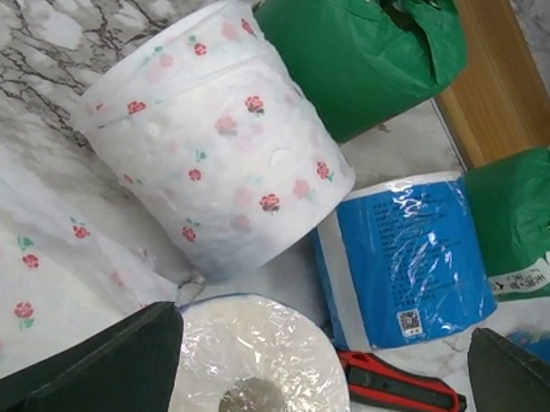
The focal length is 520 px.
1. Is the pixel column number of the green-wrapped paper towel roll at [540, 225] higher than that of the image's centre column? Answer in JSON.
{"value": "yes"}
2. So that the arms' paths don't cross, which object should the right-hand arm in the image handle, the green-wrapped paper towel roll at [540, 225] or the blue roll at [399, 263]? Answer in JSON.
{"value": "the green-wrapped paper towel roll"}
3. Would nudging the camera rightward bring the blue roll at [399, 263] closer to the middle of the view? Answer in JSON.
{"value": "yes"}
